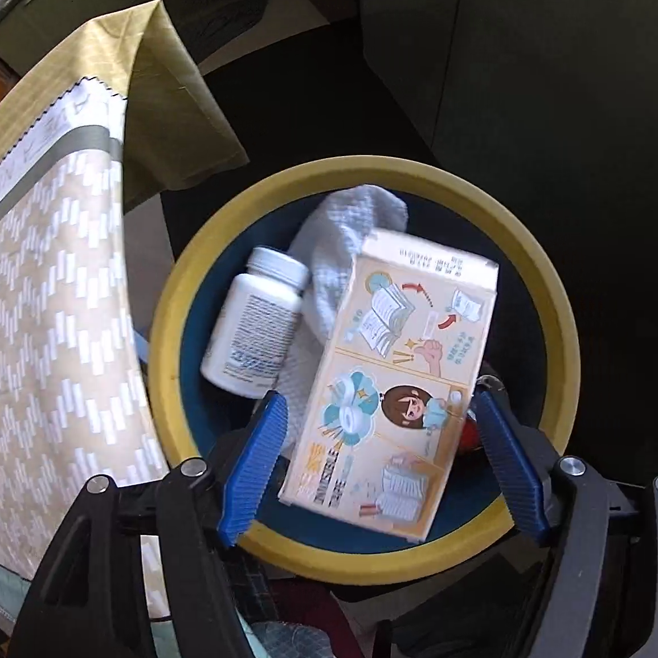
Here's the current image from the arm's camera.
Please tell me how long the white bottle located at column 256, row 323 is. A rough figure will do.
8cm.

